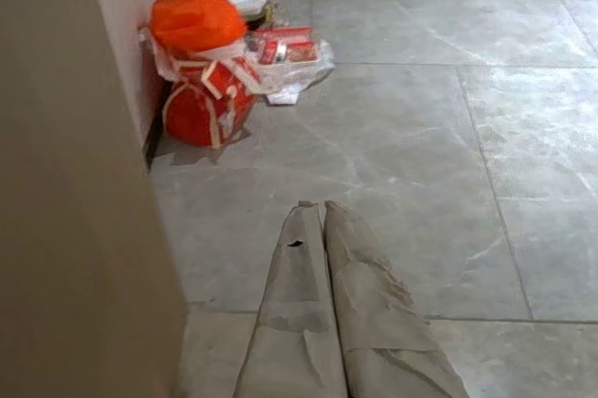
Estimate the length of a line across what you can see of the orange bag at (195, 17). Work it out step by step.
Physical size ≈ 17.6 cm
Opposite edges: (150, 31), (234, 7)
Size in the image = √((234 - 150)² + (31 - 7)²) = 87 px
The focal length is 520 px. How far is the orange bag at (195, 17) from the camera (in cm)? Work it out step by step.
Depth = focal length × physical size / size in the image = 520 × 17.6 / 87 = 105.2 cm
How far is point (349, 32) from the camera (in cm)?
151.9
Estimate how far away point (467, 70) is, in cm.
138.2
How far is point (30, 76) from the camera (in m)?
0.312
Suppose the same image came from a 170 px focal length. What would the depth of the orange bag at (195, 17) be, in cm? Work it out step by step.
Depth = focal length × physical size / size in the image = 170 × 17.6 / 87 = 34.4 cm
